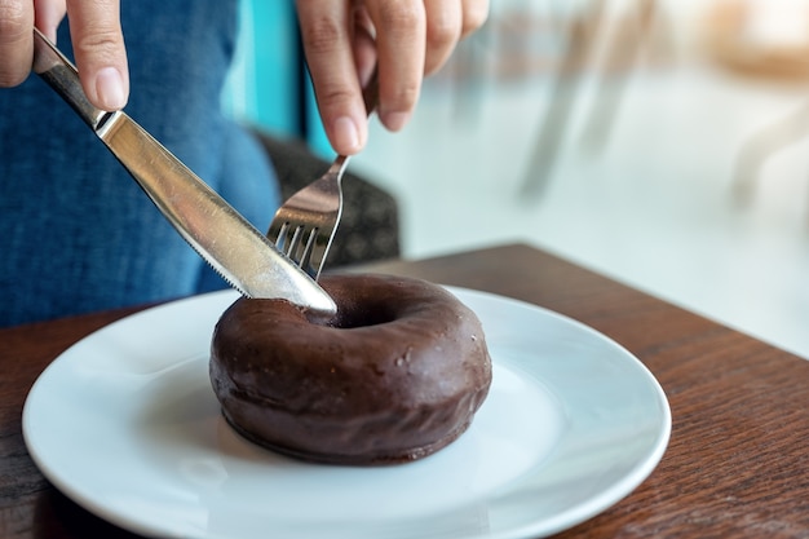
In this image, the depth of the fork at [315, 210] is roughly 492 millimeters.
The actual distance between the chocolate donut at [353, 372] and the fork at [315, 210] is close to 113 millimeters.
The surface at [728, 394] and the surface at [637, 316] are 78 millimeters apart.
The range from the camera to the chocolate donut at [353, 372] is 392 millimeters.
By my estimate, the surface at [637, 316] is 527 millimeters from the camera.
From where the picture was taken, the surface at [113, 136] is about 435 millimeters away.
Relative to the camera, the surface at [728, 394] sits at a depth of 455 millimeters.
